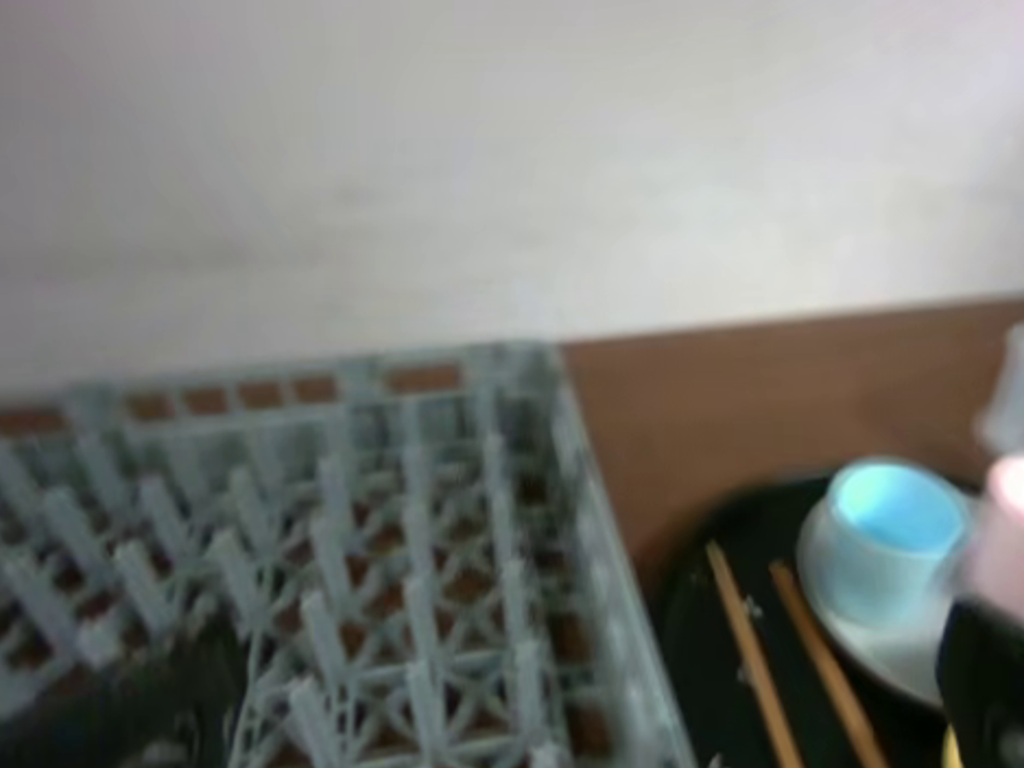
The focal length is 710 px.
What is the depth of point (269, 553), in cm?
49.1
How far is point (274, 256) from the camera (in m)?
0.625
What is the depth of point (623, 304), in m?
0.739
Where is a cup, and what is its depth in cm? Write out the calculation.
Position in the image: (896, 511)
Opposite edges: (893, 623), (897, 462)
Size in pixels = sqrt((897 - 893)^2 + (623 - 462)^2) = 161 px
Real size: about 10.4 cm
Distance = focal length * real size / size in pixels = 710 * 10.4 / 161 = 45.9 cm
